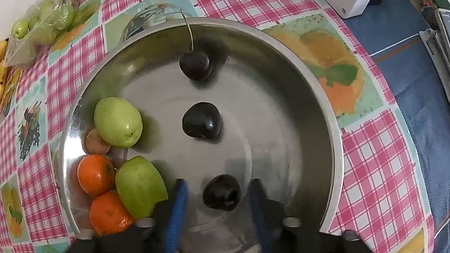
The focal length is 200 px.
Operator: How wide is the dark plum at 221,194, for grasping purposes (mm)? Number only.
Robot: 24
